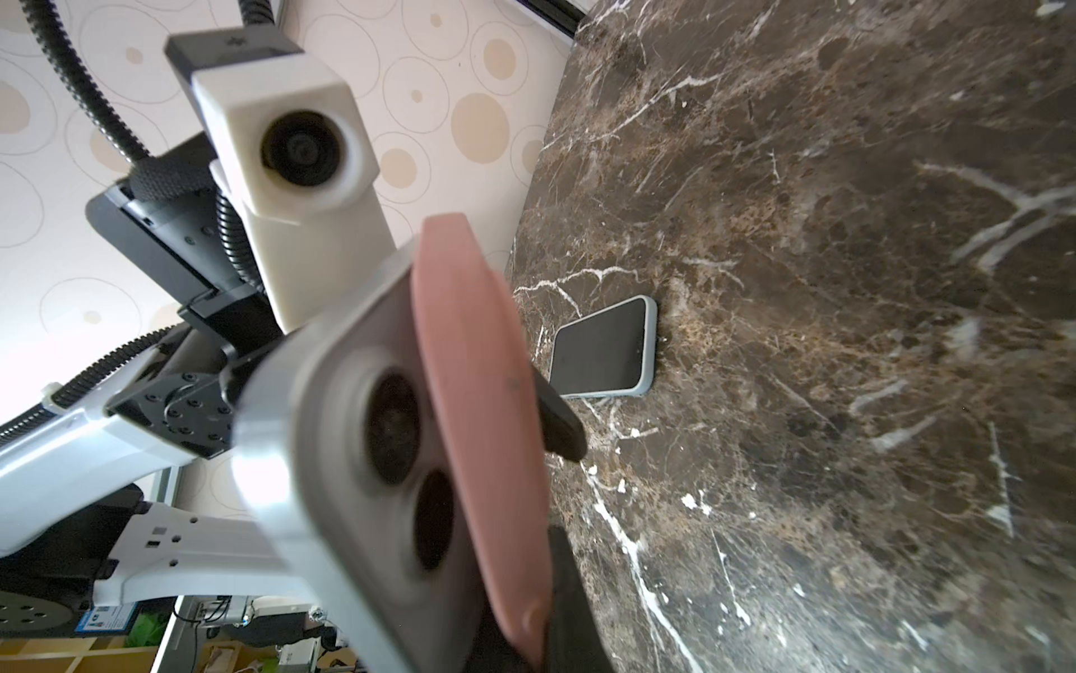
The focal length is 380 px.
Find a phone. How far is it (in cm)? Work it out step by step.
Location: (603, 346)
Opposite edges: (603, 309), (603, 396)
Size in pixels = 396 - 309 = 87 px
Actual size: about 7.5 cm
Depth = focal length * actual size / size in pixels = 380 * 7.5 / 87 = 32.8 cm
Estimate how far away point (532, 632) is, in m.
0.060
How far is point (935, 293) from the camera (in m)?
0.153
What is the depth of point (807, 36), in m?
0.233
